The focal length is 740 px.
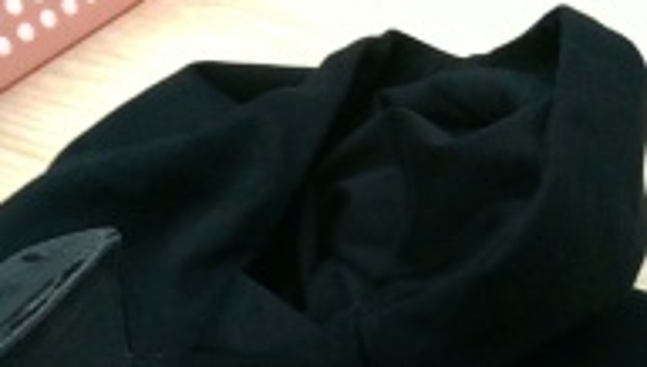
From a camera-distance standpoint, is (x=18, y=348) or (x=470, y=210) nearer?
(x=18, y=348)

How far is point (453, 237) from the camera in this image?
14.9 centimetres

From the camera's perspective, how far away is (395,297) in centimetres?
12.3

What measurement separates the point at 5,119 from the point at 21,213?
21.6 centimetres

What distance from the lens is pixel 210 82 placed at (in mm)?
244

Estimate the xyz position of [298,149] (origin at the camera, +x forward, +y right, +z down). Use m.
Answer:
(0.177, -0.006, -0.008)

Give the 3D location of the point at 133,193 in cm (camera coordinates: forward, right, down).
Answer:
(17.9, -4.5, 0.3)

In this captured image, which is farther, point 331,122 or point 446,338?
point 331,122

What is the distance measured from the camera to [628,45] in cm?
16.1

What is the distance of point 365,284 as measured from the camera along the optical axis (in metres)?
0.163

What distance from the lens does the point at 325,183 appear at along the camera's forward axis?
7.23 inches

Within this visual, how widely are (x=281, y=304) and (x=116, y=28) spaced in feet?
1.115

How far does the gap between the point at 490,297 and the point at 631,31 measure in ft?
0.977

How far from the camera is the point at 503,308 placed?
121mm

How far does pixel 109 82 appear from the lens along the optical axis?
39.5 cm

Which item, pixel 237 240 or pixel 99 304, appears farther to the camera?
pixel 237 240

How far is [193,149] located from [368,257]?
0.159ft
